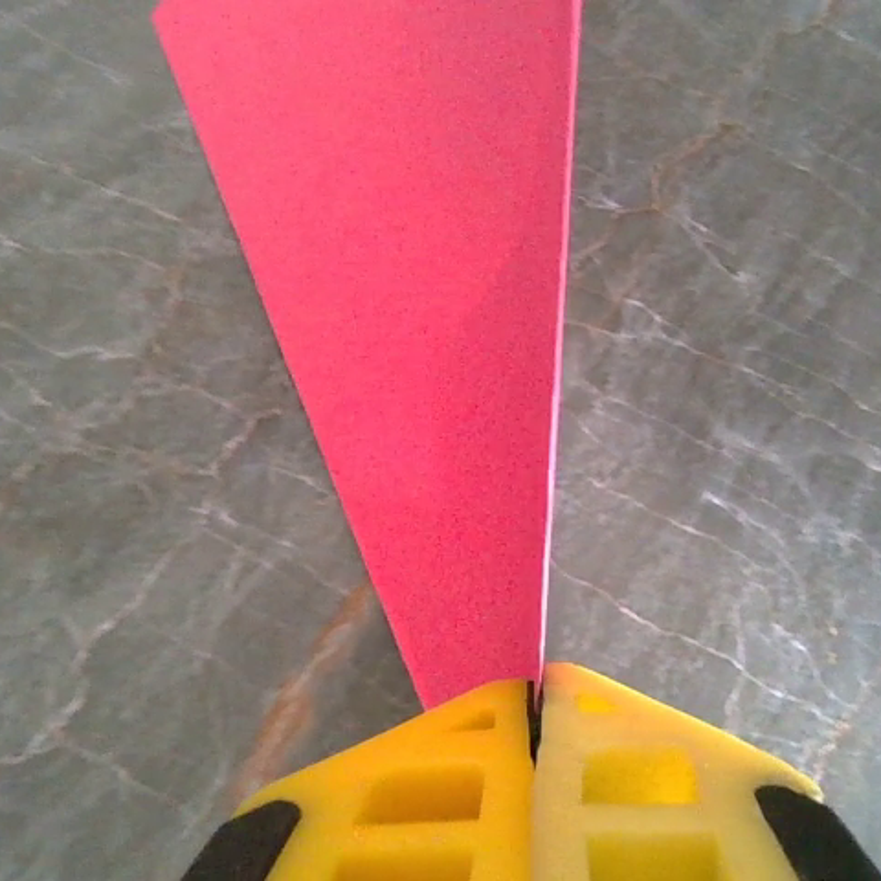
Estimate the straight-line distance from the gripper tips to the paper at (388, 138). about 11.1 cm
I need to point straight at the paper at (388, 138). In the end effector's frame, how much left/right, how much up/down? left 3.2 cm; up 6.4 cm
